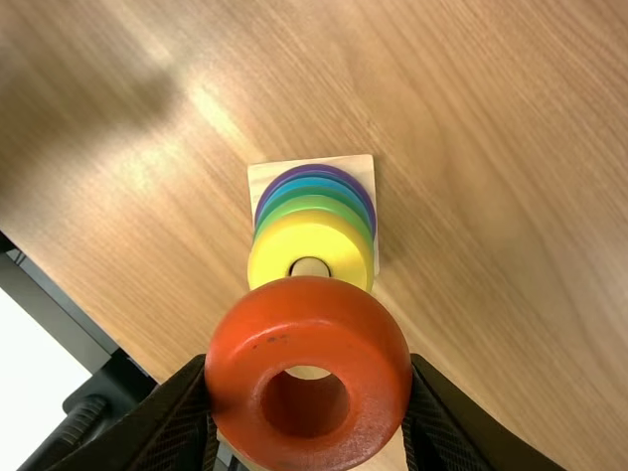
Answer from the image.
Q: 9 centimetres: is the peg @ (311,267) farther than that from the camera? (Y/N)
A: Y.
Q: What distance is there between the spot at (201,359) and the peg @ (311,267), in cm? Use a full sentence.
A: The direct distance between the spot at (201,359) and the peg @ (311,267) works out to 6.1 centimetres.
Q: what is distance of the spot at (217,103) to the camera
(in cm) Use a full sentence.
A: In this image, the depth of the spot at (217,103) is roughly 26.4 centimetres.
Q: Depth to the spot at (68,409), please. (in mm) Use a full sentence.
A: Seen from the camera, the spot at (68,409) lies at a depth of 309 millimetres.
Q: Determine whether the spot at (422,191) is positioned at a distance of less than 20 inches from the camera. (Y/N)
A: Y.
